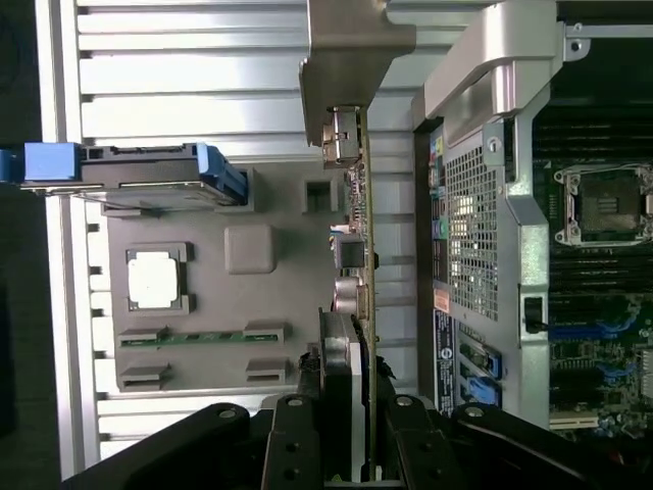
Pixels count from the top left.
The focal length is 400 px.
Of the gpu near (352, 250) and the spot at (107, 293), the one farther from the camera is the spot at (107, 293).
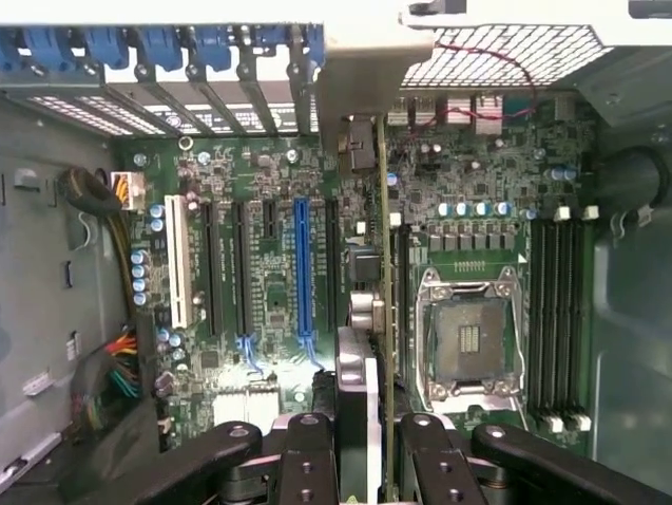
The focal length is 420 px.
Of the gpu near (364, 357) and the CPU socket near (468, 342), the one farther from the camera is the CPU socket.
